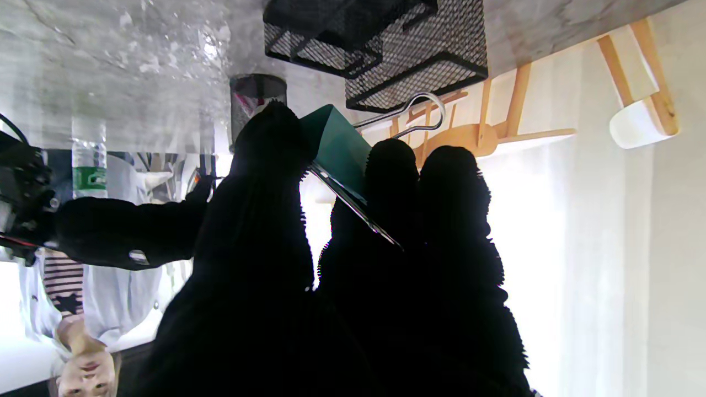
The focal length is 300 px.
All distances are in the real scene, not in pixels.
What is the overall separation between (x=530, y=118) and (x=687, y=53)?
0.144 m

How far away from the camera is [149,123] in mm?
597

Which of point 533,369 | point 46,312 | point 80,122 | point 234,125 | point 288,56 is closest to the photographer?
point 288,56

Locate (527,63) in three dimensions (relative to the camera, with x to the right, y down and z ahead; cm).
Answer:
(24.4, -18.7, 40.2)

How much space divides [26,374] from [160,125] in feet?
5.563

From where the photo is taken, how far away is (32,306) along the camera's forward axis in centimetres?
101.4

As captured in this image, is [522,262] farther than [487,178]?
No

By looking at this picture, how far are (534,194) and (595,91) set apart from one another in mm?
130

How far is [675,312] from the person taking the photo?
0.250m

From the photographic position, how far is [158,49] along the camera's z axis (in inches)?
13.02

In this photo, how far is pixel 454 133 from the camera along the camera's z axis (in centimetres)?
48.7

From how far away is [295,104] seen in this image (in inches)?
20.70

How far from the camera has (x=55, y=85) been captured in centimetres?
40.5

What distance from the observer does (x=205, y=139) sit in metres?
0.740

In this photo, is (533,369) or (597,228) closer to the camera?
(597,228)

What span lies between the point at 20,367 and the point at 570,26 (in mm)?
2277

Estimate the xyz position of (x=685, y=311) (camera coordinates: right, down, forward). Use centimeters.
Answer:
(28.5, 9.1, 24.5)
